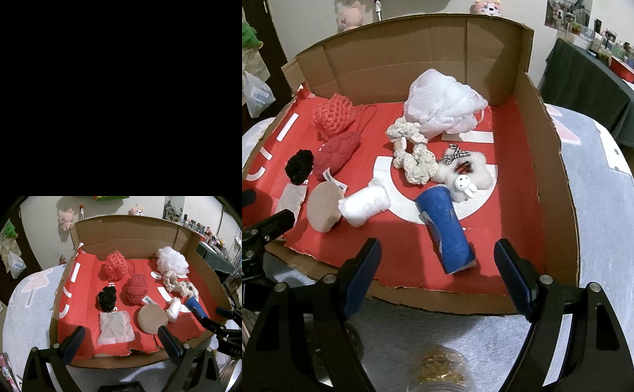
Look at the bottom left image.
Find the true width of the white tissue at pixel [114, 328].
Roughly 2.1 inches.
Which is more close to camera, the small white roll at pixel [173, 311] or the cardboard box at pixel [136, 237]?
The small white roll.
